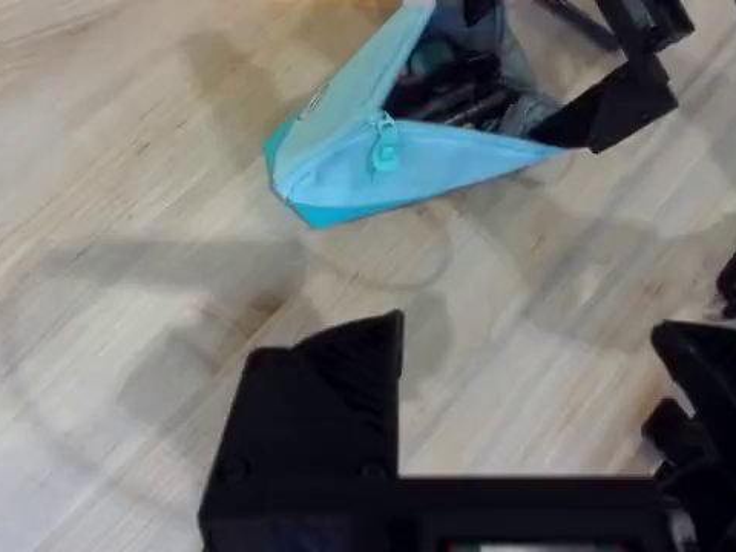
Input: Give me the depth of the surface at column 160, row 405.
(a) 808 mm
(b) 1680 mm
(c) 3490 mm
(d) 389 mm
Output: (d)
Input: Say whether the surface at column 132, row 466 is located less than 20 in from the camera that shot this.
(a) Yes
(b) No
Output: (a)
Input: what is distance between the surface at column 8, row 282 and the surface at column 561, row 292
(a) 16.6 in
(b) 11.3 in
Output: (a)
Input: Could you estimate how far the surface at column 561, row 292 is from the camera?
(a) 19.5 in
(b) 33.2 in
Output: (a)
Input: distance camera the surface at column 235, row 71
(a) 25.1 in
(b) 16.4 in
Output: (b)
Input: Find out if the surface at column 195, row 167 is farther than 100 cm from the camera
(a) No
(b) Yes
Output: (a)
